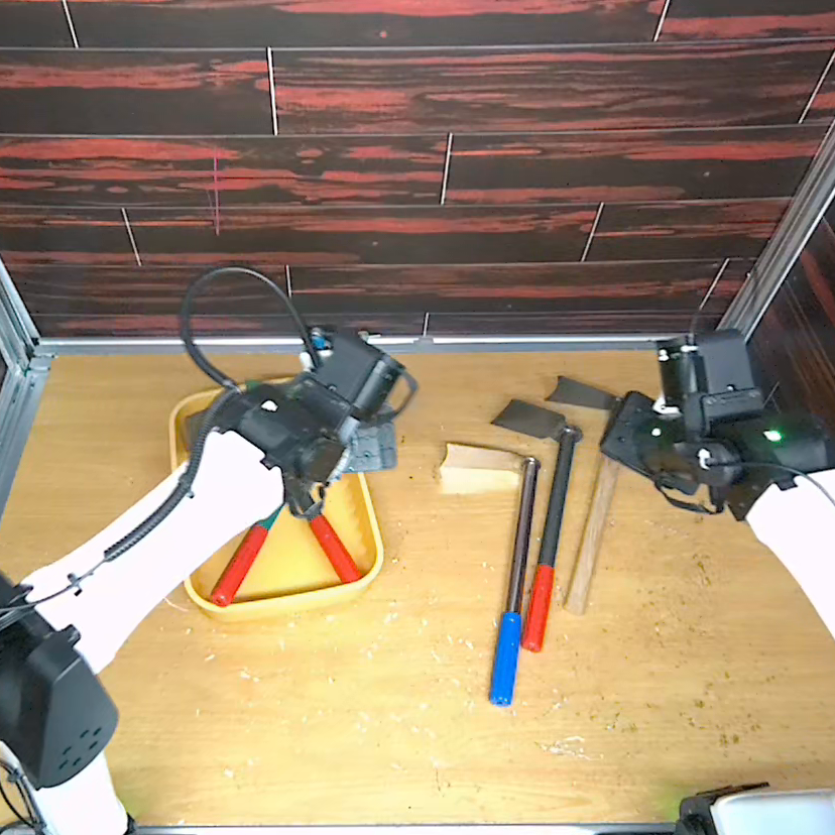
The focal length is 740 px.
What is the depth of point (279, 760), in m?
0.83
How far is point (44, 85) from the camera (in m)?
0.90
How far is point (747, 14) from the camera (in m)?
0.86
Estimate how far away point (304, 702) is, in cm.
87.0
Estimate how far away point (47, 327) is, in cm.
125.8
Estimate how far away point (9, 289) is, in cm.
117.9
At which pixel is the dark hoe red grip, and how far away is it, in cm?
(512, 413), 106.9 cm
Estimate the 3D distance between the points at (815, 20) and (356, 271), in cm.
64.1
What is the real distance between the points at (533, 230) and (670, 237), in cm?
20.3
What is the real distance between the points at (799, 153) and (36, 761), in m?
1.11
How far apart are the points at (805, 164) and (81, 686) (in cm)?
110.0
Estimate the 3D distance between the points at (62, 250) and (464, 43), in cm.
63.8
